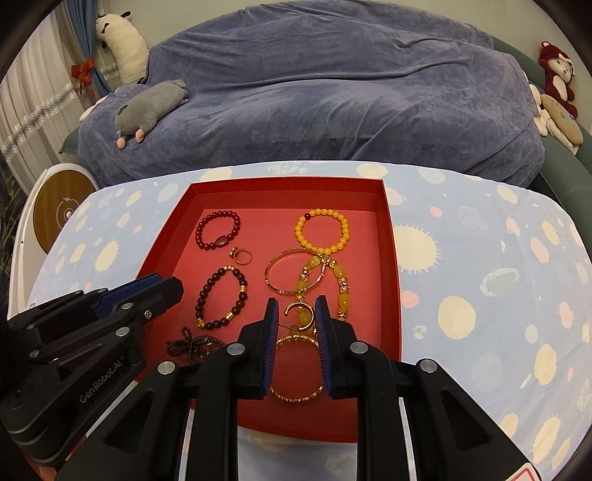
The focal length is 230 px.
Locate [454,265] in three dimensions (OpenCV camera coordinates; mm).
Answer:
(173, 18, 209)

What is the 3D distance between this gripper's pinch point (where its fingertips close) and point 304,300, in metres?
0.080

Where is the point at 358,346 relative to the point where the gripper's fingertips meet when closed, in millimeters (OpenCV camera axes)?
(21, -2, -55)

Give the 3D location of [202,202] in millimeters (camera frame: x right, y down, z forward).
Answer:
(-131, -64, 293)

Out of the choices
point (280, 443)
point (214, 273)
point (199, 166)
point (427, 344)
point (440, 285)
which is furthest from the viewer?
point (199, 166)

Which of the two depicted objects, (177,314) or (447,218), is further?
(447,218)

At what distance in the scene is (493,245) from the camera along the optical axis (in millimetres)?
214

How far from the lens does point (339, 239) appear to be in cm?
24.6

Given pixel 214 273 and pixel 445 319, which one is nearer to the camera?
pixel 445 319

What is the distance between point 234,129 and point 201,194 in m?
0.528

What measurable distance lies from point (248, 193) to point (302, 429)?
0.846 ft

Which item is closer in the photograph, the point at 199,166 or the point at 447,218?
the point at 447,218

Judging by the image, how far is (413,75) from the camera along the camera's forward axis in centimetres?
70.7

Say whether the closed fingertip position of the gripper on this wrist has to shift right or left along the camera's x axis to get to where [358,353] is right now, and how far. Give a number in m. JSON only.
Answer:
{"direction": "right", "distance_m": 0.020}

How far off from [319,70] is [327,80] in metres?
0.086

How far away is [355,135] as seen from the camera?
64.7 centimetres

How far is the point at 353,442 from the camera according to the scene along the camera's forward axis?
99 mm

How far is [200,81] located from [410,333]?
1.399m

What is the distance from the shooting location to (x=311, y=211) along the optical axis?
0.879 feet

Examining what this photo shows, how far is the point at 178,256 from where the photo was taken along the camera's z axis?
0.256 metres

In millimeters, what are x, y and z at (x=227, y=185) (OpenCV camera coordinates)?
(-86, -78, 268)

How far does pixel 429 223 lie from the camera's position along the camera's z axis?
9.72 inches

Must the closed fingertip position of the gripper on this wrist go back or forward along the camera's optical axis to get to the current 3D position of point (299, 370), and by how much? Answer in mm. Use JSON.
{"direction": "forward", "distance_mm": 42}

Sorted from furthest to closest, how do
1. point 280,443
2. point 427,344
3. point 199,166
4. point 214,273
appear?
1. point 199,166
2. point 214,273
3. point 427,344
4. point 280,443

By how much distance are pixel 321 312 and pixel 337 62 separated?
109.7cm

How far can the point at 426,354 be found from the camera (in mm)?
163

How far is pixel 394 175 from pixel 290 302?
240 mm
